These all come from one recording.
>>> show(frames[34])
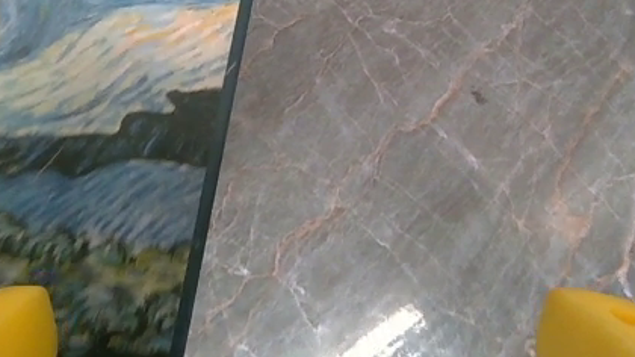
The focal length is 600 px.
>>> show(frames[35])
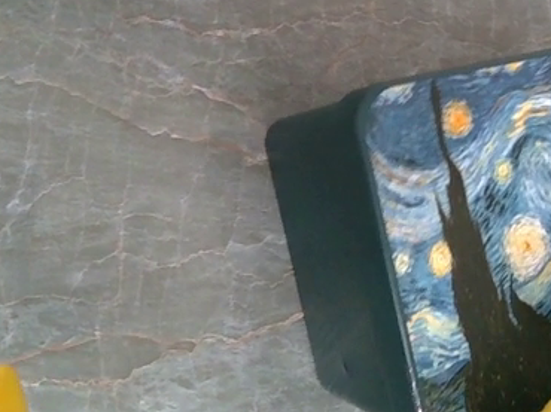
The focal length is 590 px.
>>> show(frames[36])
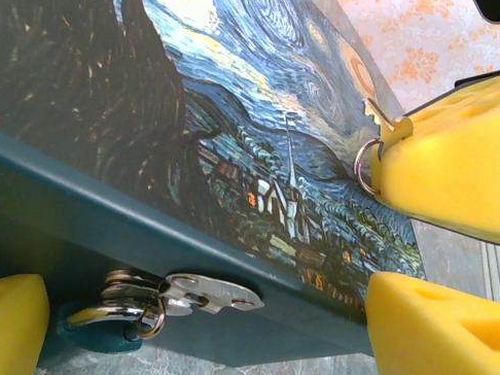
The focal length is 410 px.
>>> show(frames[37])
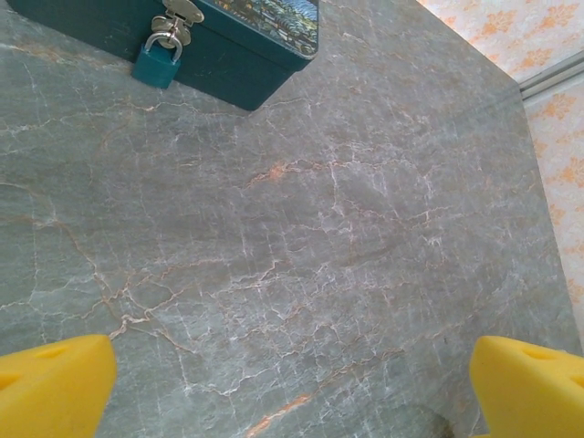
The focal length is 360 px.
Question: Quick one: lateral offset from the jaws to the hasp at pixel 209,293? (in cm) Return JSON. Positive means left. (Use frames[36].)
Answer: {"left_cm": -0.1}

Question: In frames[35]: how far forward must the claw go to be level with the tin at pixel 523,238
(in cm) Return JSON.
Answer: {"estimate_cm": 11.2}

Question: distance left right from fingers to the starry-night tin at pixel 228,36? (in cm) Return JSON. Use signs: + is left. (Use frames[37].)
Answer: {"left_cm": 3.9}

